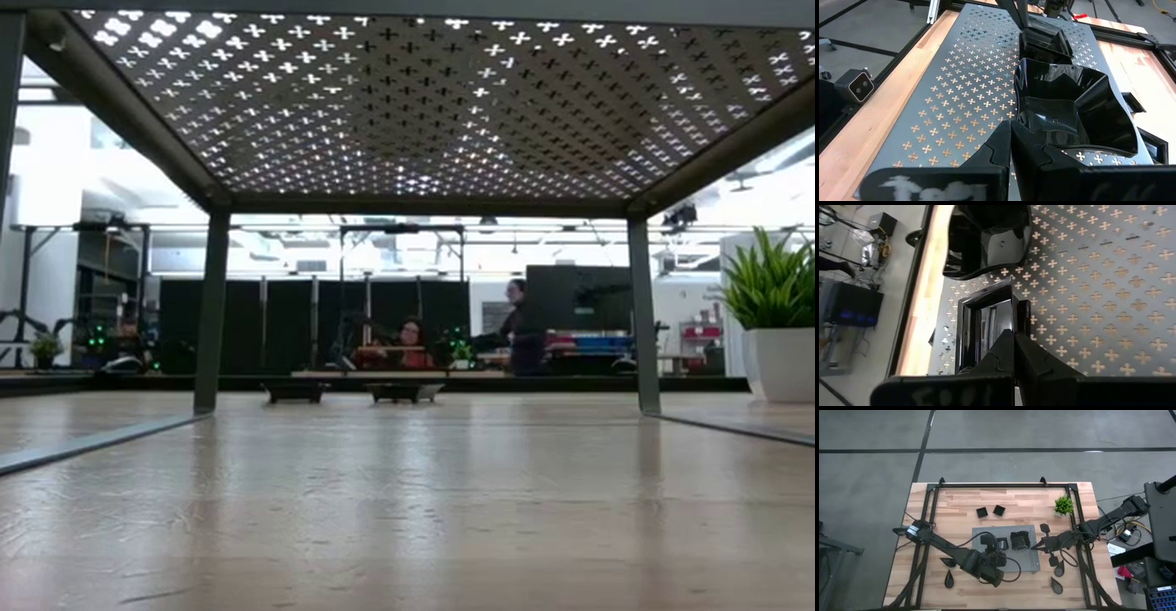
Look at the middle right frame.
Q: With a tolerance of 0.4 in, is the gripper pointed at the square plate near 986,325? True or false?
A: false
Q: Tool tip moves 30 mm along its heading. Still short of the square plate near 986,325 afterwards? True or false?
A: true
